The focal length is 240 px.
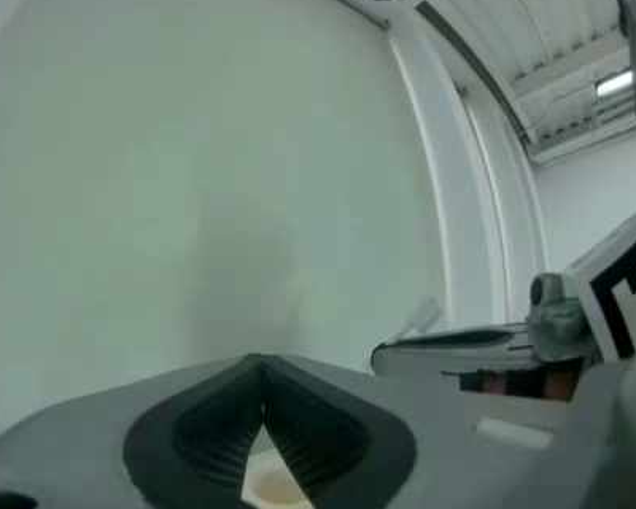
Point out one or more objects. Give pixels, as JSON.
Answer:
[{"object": "cup", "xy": [279, 498]}]

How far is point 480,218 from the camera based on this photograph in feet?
3.015

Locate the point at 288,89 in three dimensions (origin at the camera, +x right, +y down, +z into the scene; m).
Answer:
(-0.064, -0.458, 0.582)

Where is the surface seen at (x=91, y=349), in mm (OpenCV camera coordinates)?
(-342, 159, 258)

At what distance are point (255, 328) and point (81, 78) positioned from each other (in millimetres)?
631

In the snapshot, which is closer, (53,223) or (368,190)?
(53,223)

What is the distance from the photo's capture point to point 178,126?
387 millimetres

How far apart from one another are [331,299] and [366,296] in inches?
4.89

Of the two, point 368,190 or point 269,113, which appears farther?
point 368,190

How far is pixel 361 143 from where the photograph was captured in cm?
73.7

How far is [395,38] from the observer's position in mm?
1143

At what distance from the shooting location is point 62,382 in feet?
0.717

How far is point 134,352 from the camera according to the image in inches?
11.85

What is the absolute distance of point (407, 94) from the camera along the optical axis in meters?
1.089

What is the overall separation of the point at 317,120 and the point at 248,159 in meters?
0.277

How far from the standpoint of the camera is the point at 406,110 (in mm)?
1021

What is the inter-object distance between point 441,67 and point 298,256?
1.402 m

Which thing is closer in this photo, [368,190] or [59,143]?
[59,143]
